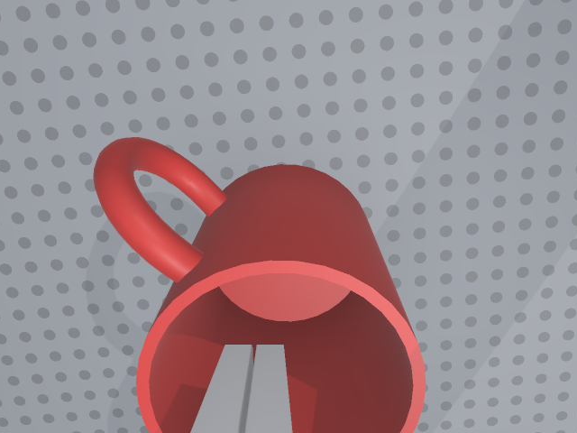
distance camera point (51, 351)
Use cm. Digits only.
23.0
distance camera the mug @ (296, 311)
Use cm. Digits only.
21.8
distance camera point (438, 295)
Use cm. Digits only.
22.0
distance camera point (261, 222)
Use cm. Digits only.
14.0
distance camera point (151, 254)
Use cm. Digits only.
12.7
